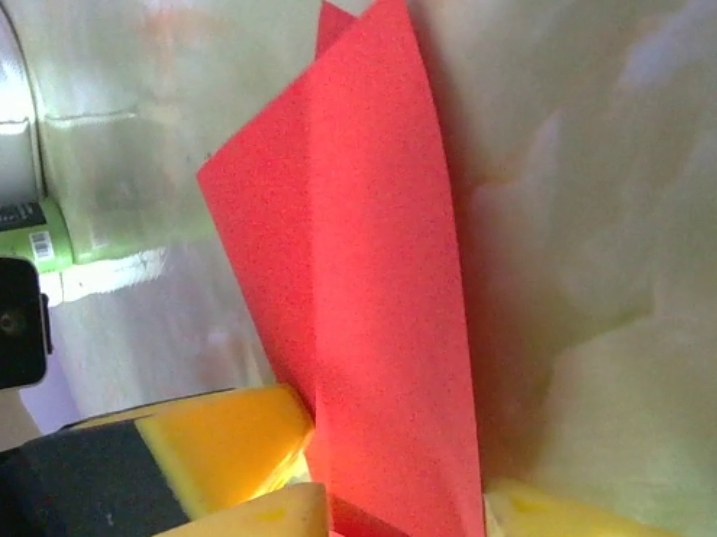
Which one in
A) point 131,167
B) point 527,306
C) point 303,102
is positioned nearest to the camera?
point 527,306

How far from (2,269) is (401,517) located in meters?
0.147

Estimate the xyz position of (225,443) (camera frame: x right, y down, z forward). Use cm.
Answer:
(-3.3, 4.3, 14.0)

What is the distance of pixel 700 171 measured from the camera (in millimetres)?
61

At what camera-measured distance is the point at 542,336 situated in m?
0.085

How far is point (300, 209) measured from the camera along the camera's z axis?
129mm

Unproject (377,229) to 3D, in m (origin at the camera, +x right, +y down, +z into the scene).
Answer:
(0.004, -0.007, 0.108)

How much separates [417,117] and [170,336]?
196 mm

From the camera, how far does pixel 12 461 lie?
0.151 metres

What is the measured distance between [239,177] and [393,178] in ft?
0.203

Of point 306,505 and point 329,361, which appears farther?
point 329,361

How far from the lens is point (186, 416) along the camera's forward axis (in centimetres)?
13.9

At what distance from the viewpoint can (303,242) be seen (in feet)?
0.429

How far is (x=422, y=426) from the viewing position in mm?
110

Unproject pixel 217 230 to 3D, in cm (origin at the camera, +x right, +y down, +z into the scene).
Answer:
(-4.2, -1.1, 17.0)

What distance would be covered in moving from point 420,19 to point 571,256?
4.4 centimetres

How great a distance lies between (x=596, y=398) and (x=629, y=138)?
37 mm

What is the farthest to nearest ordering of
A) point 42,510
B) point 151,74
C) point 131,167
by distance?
point 131,167
point 151,74
point 42,510

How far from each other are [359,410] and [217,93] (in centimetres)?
9.2

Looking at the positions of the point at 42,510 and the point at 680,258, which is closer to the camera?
the point at 680,258

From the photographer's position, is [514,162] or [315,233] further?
[315,233]

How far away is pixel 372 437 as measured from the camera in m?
0.124

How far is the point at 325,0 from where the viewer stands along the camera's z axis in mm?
108
